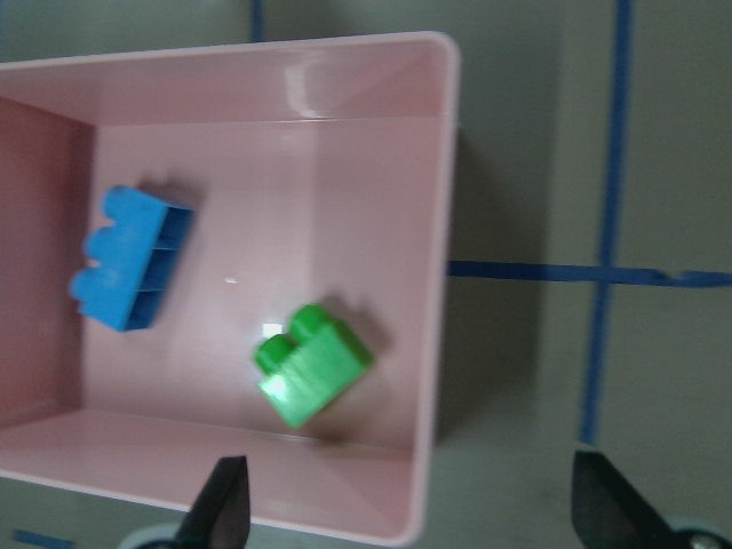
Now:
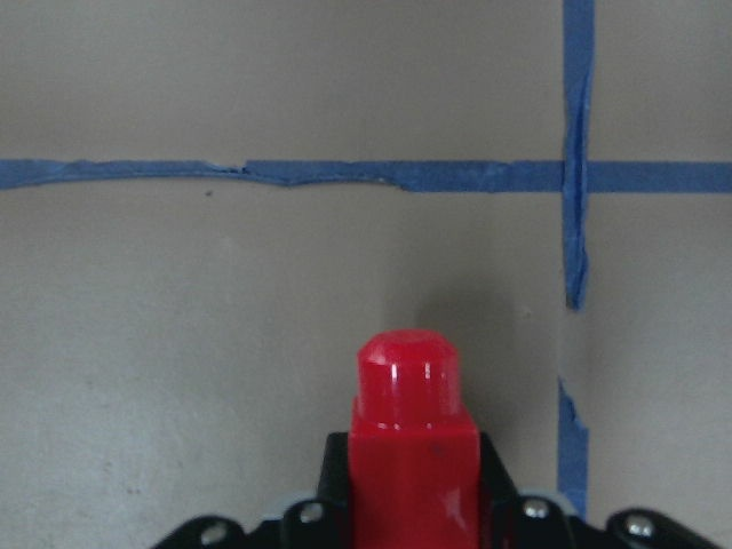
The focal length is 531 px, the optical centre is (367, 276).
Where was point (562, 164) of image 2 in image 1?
out of view
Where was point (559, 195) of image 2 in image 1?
out of view
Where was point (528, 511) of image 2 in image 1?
on the gripper
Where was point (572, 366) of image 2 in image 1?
out of view
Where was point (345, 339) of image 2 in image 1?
out of view
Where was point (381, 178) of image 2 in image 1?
out of view
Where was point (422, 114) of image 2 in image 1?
out of view
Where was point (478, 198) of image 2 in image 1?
out of view
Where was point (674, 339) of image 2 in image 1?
out of view
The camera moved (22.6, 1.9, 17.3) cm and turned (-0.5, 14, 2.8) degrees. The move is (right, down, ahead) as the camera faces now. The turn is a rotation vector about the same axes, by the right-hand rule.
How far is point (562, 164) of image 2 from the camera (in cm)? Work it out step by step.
In image 1: out of view, so can't triangulate
Depth ≈ 16.8 cm
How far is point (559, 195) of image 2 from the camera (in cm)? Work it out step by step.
In image 1: out of view, so can't triangulate
Depth ≈ 16.9 cm
